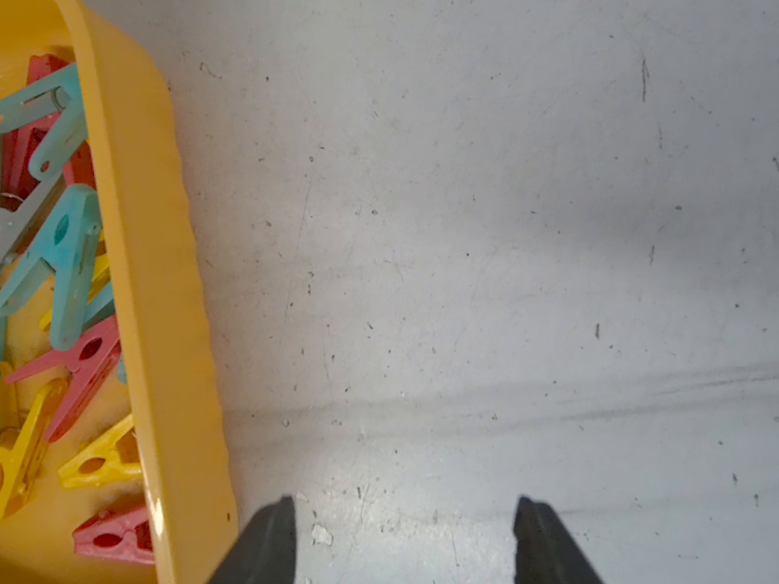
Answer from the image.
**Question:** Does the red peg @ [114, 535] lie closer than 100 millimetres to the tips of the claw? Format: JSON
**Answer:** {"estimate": false}

